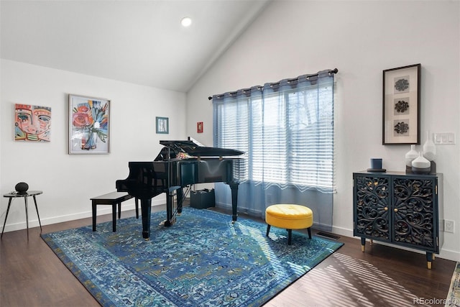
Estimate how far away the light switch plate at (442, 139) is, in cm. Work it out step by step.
Edge pixels: (433, 138), (455, 138)
Physical span ~ 21.8 cm
Span in the image = 455 - 433 = 22 px
Focal length ~ 250 px
Depth = focal length * physical span / span in the image = 250 * 21.8 / 22 = 247.7 cm
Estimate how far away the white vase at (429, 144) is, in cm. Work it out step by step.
Edge pixels: (428, 131), (428, 160)
Physical span ~ 28.3 cm
Span in the image = 160 - 131 = 29 px
Depth = focal length * physical span / span in the image = 250 * 28.3 / 29 = 244.0 cm
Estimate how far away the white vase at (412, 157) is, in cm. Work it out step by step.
Edge pixels: (415, 148), (405, 165)
Physical span ~ 19.3 cm
Span in the image = sqrt((415 - 405)**2 + (165 - 148)**2) = 20 px
Depth = focal length * physical span / span in the image = 250 * 19.3 / 20 = 241.2 cm
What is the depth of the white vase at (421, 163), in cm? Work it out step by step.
Edge pixels: (421, 152), (421, 173)
Physical span ~ 19.8 cm
Span in the image = 173 - 152 = 21 px
Depth = focal length * physical span / span in the image = 250 * 19.8 / 21 = 235.7 cm
